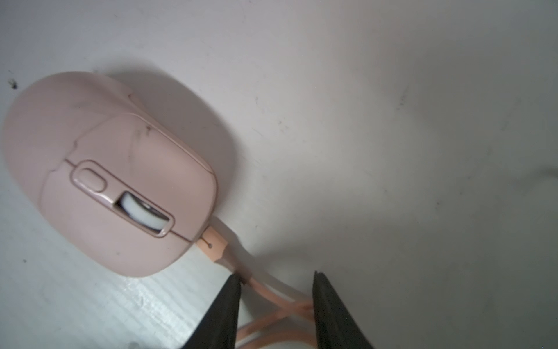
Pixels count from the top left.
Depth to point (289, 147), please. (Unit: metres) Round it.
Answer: It's 0.11m away.
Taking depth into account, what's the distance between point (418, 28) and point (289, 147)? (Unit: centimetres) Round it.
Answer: They're about 10cm apart.
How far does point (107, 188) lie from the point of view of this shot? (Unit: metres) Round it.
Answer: Around 0.07m.
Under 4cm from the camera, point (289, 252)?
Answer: no
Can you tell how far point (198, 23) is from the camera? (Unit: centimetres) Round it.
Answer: The camera is 11cm from point (198, 23).
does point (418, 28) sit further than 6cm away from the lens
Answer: yes
